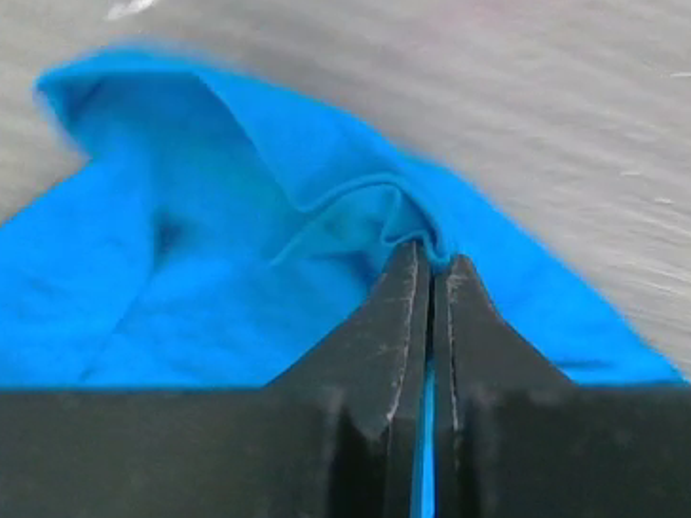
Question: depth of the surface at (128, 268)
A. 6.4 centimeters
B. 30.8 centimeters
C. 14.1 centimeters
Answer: B

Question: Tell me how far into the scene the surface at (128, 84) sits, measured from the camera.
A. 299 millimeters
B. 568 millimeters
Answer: A

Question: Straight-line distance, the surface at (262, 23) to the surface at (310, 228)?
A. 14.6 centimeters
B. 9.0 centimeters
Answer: B

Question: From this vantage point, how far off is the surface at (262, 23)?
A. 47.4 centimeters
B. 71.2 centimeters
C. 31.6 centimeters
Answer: C

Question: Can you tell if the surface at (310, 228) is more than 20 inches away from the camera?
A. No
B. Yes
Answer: A

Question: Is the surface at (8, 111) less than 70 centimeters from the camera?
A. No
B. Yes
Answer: B

